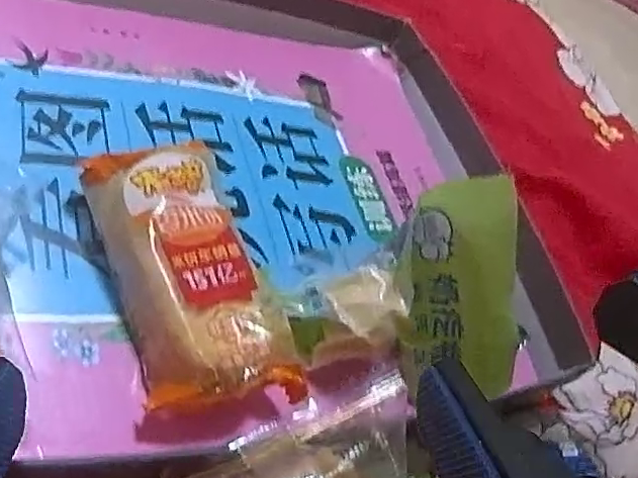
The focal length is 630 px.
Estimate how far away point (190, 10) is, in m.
0.305
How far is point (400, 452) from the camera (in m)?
0.143
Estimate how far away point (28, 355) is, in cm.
17.0
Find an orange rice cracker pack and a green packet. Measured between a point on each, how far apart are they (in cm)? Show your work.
Orange rice cracker pack: pixel (208, 331), depth: about 17.4 cm
Green packet: pixel (455, 268), depth: about 19.4 cm
Difference in the image plane: about 8.1 cm
Depth difference = 19.4 - 17.4 = 2.0 cm
Total distance = sqrt(difference in the image plane^2 + depth difference^2) = sqrt(8.1^2 + 2.0^2) = 8.3 cm
